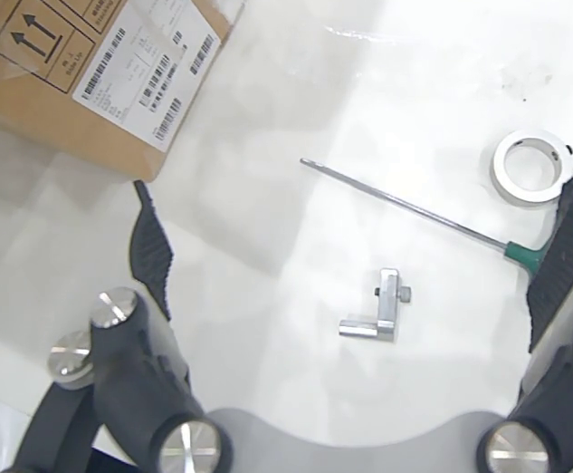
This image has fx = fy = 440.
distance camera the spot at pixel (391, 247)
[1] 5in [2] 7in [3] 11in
[3]
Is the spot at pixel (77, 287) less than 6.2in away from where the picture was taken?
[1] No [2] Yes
[1]
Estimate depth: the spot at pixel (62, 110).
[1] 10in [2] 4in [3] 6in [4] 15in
[1]
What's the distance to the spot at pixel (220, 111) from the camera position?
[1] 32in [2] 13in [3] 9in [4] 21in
[2]
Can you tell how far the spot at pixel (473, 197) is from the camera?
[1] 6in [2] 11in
[2]
